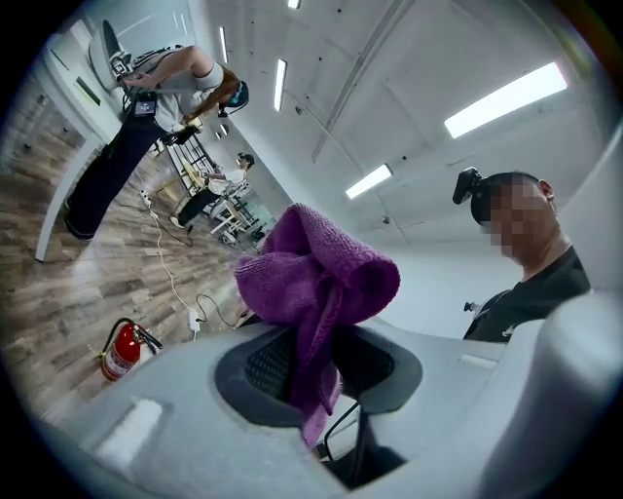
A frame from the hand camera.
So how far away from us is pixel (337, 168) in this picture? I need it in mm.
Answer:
The depth is 3248 mm.
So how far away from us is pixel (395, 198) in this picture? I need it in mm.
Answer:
The depth is 2463 mm.
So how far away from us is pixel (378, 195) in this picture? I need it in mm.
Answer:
The depth is 2711 mm.
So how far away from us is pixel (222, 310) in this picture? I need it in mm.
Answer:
The depth is 1559 mm.
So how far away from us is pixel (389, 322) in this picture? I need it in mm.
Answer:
The depth is 1508 mm.
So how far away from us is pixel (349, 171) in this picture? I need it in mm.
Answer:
The depth is 2986 mm.
